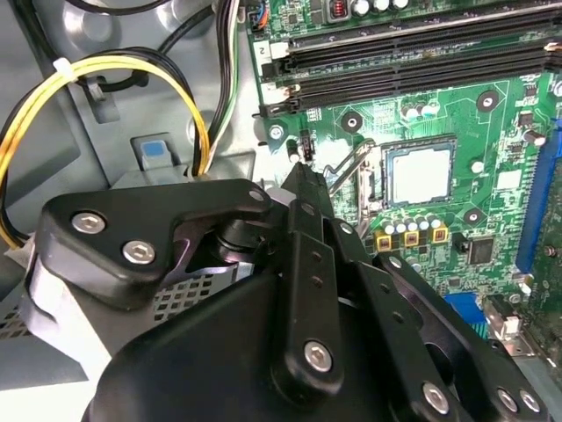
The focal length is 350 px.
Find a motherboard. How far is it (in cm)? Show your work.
Position in the image: (420, 103)
Edges: (270, 147), (544, 147)
Apparent size = 544 − 270 = 274 px
Real size ≈ 16.2 cm
Distance from the camera = focal length × real size / apparent size = 350 × 16.2 / 274 = 20.7 cm
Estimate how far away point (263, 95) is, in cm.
18.6
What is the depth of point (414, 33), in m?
0.170
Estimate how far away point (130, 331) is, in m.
0.067
